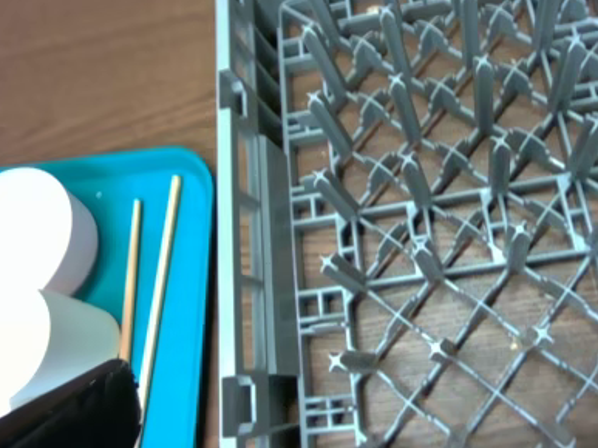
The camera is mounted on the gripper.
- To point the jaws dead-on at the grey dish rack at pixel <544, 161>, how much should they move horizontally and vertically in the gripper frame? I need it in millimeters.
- right 116 mm / down 45 mm
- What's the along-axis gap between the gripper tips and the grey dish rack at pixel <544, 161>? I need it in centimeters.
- 25.8 cm
